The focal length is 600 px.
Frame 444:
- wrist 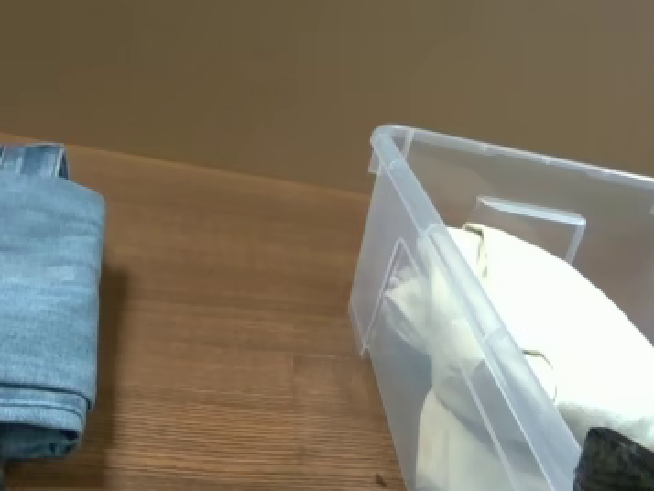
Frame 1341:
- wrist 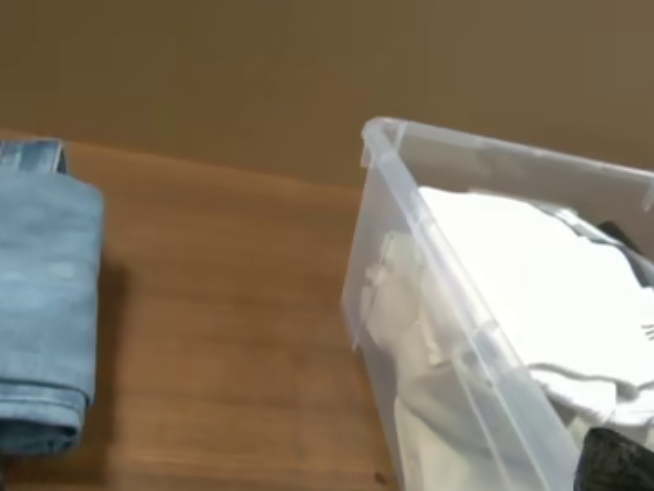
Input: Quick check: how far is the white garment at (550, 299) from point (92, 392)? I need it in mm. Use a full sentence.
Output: Going straight from the white garment at (550, 299) to point (92, 392) covers 237 millimeters.
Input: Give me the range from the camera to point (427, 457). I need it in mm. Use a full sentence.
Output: Point (427, 457) has a depth from the camera of 282 millimeters.
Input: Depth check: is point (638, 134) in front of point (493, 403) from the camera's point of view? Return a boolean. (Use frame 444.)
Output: false
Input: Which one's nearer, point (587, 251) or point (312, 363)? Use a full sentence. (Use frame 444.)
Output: From the camera's viewpoint, the closer of point (587, 251) and point (312, 363) is point (312, 363).
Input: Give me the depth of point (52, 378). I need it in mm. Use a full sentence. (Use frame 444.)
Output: The estimated depth of point (52, 378) from the camera is 258 millimeters.
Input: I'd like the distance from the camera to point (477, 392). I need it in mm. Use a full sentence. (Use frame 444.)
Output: The estimated depth of point (477, 392) from the camera is 235 millimeters.
